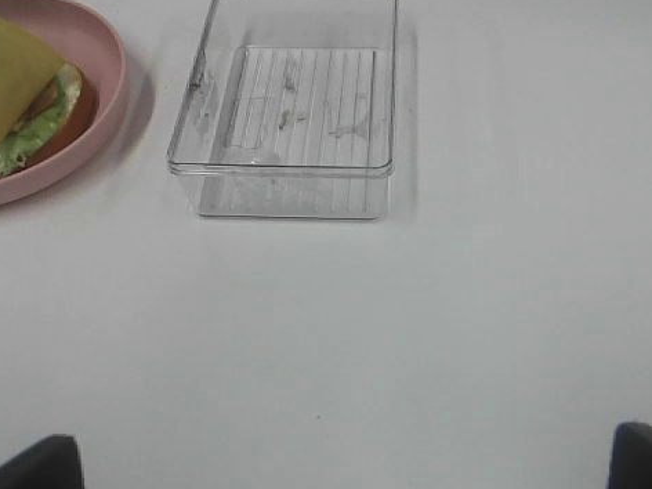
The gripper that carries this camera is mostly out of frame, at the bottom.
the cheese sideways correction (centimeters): 21 to the left
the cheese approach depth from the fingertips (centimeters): 37
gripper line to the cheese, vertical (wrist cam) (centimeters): 5 up
